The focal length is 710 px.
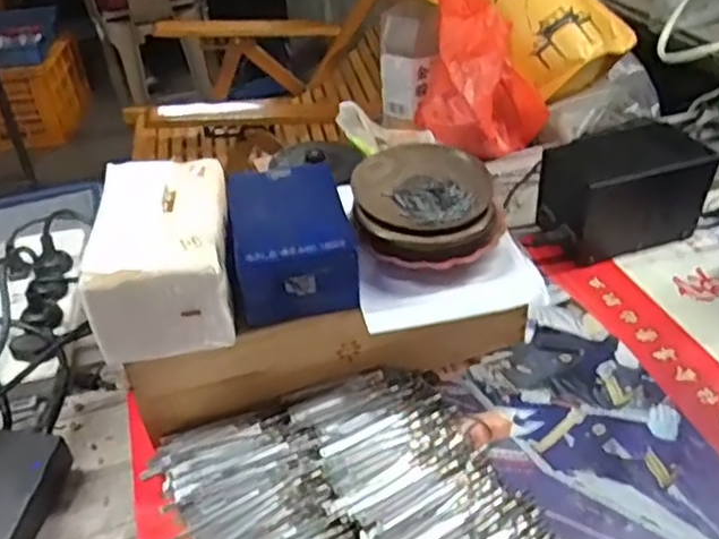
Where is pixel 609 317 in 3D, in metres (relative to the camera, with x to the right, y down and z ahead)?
(0.241, 0.046, 0.679)

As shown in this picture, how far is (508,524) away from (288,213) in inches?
11.39

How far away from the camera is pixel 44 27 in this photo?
224.5 cm

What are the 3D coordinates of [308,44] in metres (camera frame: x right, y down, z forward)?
(-0.146, -0.642, 2.017)

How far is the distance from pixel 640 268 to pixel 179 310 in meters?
0.480

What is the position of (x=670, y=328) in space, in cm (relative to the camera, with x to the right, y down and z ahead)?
(29.4, 5.6, 66.5)

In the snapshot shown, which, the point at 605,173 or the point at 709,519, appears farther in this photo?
the point at 605,173

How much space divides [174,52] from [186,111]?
22.99 inches

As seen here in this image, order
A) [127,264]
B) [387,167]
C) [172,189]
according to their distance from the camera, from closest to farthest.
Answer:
1. [127,264]
2. [172,189]
3. [387,167]

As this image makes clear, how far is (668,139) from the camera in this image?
2.443 ft

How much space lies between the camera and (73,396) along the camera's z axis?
2.099 ft

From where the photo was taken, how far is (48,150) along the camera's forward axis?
2.261 metres

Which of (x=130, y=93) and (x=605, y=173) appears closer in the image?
(x=605, y=173)

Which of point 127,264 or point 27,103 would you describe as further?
point 27,103

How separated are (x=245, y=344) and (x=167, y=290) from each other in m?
0.090

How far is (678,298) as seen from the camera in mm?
696

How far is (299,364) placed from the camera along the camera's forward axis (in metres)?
0.578

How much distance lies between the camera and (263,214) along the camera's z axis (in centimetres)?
58.5

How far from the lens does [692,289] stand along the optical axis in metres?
0.708

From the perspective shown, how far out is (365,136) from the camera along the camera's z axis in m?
0.889

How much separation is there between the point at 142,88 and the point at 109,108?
350 millimetres

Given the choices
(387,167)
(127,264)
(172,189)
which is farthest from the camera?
(387,167)

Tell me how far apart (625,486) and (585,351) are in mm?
143
